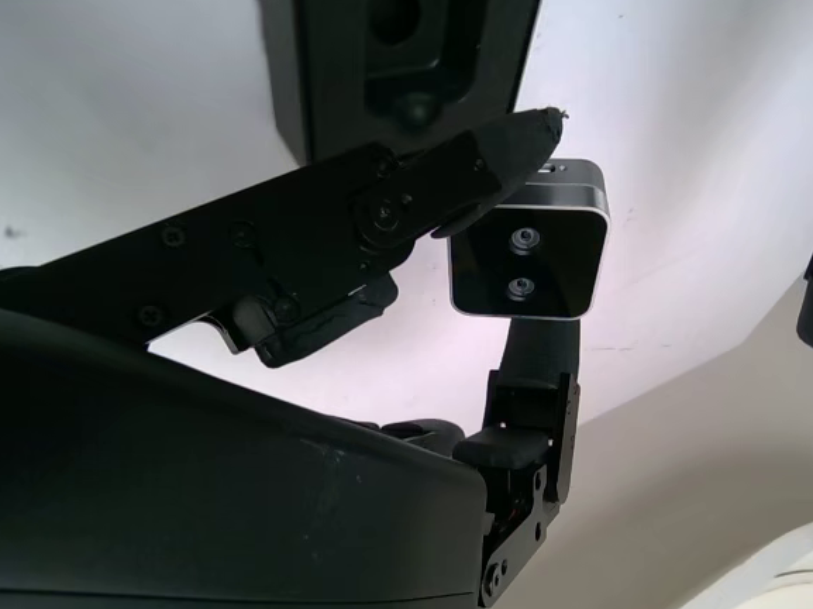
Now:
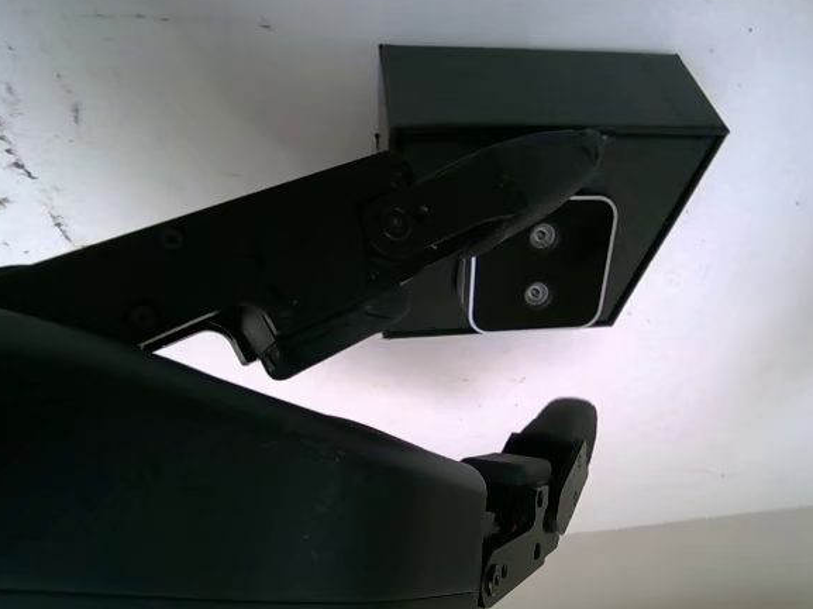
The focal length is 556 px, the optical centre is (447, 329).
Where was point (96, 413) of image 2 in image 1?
on the gripper
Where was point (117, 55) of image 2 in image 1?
out of view
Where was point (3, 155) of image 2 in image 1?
out of view
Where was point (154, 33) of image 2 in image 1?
out of view
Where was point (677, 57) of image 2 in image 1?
out of view
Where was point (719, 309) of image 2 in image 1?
[584, 150]
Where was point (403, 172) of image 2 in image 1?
on the gripper
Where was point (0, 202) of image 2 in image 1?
out of view
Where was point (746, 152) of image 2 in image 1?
out of view
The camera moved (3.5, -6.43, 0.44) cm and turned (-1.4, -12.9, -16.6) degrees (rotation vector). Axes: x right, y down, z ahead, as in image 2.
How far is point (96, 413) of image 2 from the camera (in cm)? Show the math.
Match in image 1: it moves with the camera, so can't triangulate
Estimated depth ≈ 5.0 cm
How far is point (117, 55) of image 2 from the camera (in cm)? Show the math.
Match in image 1: out of view, so can't triangulate
Estimated depth ≈ 14.1 cm
